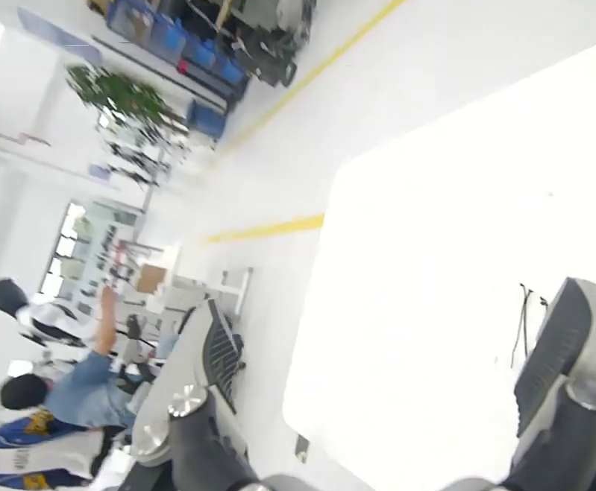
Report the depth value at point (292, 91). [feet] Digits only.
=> 12
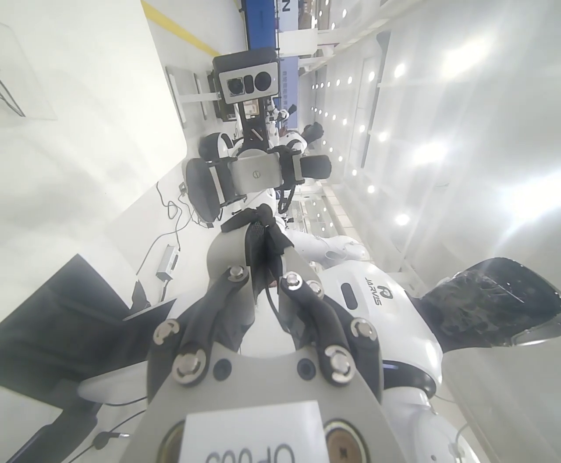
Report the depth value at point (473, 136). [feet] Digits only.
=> 11
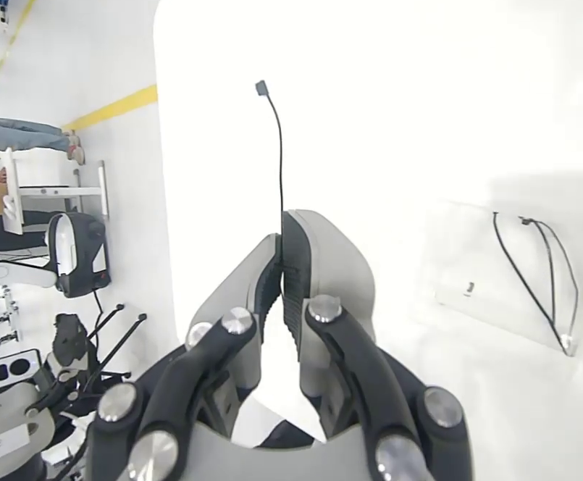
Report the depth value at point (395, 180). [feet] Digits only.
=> 1
